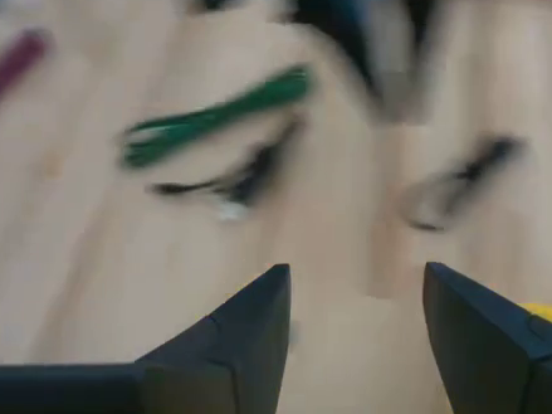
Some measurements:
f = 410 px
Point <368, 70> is 114 mm above the table.
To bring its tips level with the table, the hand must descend 164 mm.
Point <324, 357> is 0 mm above the table.
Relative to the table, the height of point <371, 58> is 120 mm.
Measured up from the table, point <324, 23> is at 135 mm.
